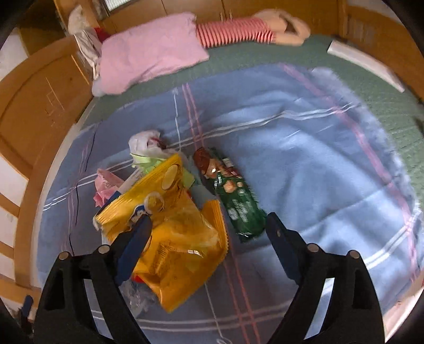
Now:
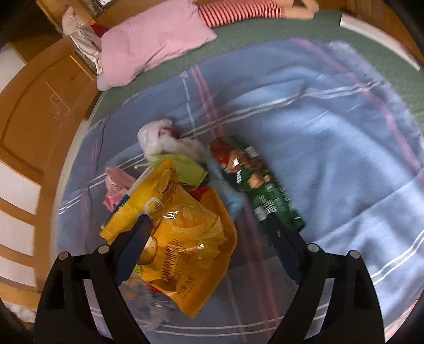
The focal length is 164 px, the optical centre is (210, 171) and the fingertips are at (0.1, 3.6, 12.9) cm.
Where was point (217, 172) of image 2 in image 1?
[198, 178]
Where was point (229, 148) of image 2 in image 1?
[209, 156]
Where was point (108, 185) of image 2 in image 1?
[98, 185]
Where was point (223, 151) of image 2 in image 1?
[203, 159]
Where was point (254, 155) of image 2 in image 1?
[230, 165]
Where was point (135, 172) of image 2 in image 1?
[124, 175]
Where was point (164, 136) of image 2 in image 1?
[152, 145]
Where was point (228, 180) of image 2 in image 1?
[206, 184]
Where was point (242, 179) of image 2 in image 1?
[218, 184]
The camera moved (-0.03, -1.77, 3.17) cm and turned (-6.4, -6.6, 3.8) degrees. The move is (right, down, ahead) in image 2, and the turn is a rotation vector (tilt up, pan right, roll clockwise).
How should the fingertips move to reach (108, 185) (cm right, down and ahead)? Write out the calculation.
Match in image 1: (98, 185)
Lens distortion: too large to triangulate
Estimated depth ≈ 23.3 cm
Right of the camera ≈ -16.9 cm
Down from the camera ≈ 2.4 cm
Offset = (right, down, depth) - fingertips = (-16.9, 2.4, 23.3) - (0.1, 3.6, 12.9) = (-17.0, -1.2, 10.4) cm
Between the fingers? no
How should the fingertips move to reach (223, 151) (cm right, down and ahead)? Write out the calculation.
Match in image 1: (203, 159)
Lens distortion: small
Corrected for the turn = (203, 159) rotated by (6.4, 6.6, -3.8) degrees = (221, 140)
Disparity in y = 140 - 151 = -11 px
Pixels from centre = 140 - 171 = -31 px
Depth = (focal length × move down - pixels from centre × move ahead) / disparity = (164 × (-1.77) - (-31) × 3.17) / (-11) = (-290.28 - (-98.27)) / (-11) = -192.01 / (-11) = 17.5 cm
Right of the camera = (x - centre x) × depth / focal length = (223 - 210) × 17.5 / 164 = 1.4 cm
Down from the camera = (y - centre y) × depth / focal length = (151 - 171) × 17.5 / 164 = -2.1 cm
Offset = (right, down, depth) - fingertips = (1.4, -2.1, 17.5) - (0.1, 3.6, 12.9) = (1.3, -5.7, 4.6) cm
Between the fingers? no
